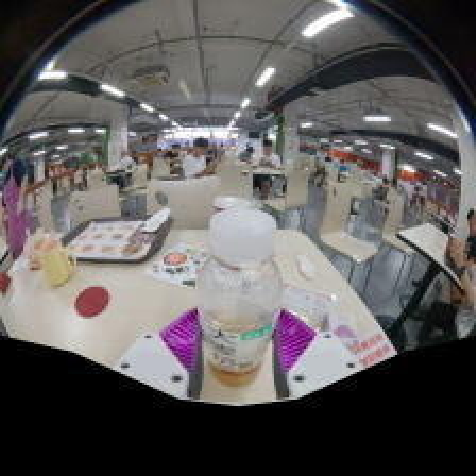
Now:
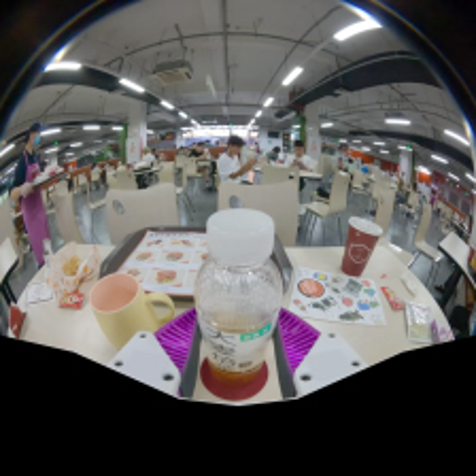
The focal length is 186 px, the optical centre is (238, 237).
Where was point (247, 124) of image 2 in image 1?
[227, 125]
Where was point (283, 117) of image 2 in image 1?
[264, 118]
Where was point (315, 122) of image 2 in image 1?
[294, 122]
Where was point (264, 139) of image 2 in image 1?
[245, 139]
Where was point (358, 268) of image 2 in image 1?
hidden
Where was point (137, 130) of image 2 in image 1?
[118, 133]
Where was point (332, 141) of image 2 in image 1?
[313, 141]
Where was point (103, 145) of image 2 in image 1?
[87, 147]
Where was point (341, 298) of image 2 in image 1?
[196, 268]
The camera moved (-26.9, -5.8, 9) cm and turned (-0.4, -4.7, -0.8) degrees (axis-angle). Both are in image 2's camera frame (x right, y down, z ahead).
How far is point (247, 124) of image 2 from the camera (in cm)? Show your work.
Match in image 1: (227, 125)
Lens distortion: too large to triangulate
Depth by eye ≈ 707.4 cm
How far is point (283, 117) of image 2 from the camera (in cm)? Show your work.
Match in image 1: (264, 118)
Lens distortion: too large to triangulate
Depth by eye ≈ 657.8 cm
